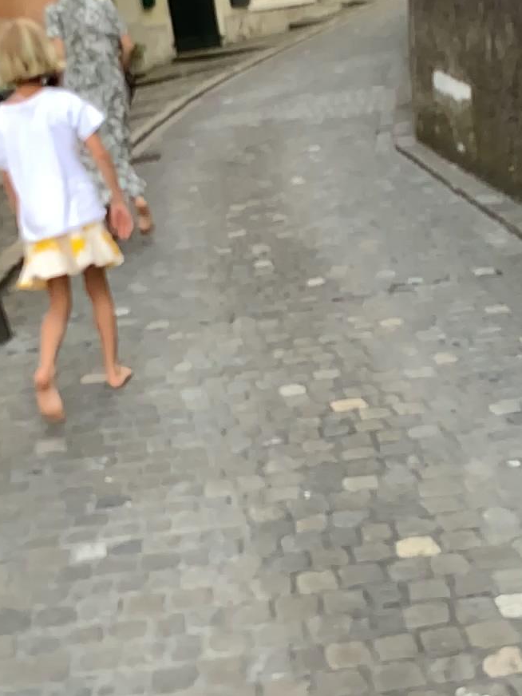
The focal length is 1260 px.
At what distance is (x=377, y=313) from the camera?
4.78 m

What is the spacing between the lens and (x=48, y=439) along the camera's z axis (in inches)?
154

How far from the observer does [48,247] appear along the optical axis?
413 cm

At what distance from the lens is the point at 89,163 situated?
4145mm

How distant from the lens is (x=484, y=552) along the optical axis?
2940mm

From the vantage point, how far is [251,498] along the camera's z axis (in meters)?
3.37

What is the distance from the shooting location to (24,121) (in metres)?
4.10

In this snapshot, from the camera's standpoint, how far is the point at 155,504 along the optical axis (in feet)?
11.1

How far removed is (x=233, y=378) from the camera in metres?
4.27

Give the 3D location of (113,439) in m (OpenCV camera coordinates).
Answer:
(-0.45, 0.28, 3.87)
